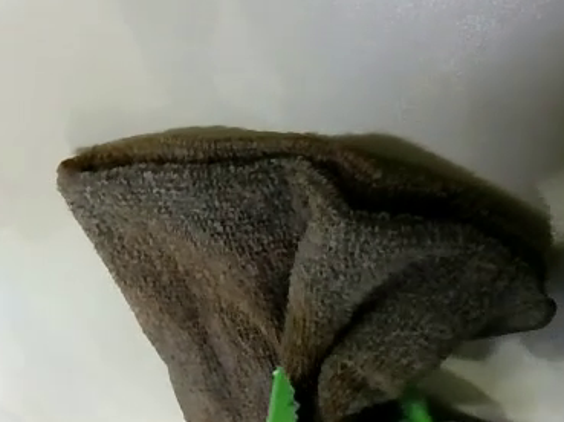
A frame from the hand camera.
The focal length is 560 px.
Measured point to point, the brown cloth at pixel column 259, row 268 and pixel column 38, row 123 are 0.086m apart.
Pixel column 384, row 259 lies at a distance from pixel column 483, row 343 of about 0.042m.
For the brown cloth at pixel column 259, row 268 versus pixel column 335, row 28, closer to the camera is pixel column 335, row 28.
Pixel column 38, row 123 is at a depth of 0.161m.
In camera coordinates, pixel column 483, row 343 has a depth of 0.131m.
The z-distance from the camera to pixel column 32, row 136 is 0.166m.
The distance from pixel column 32, row 136 to pixel column 335, row 28 is 0.110m.
The photo places pixel column 538, row 175 at a depth of 0.102m.
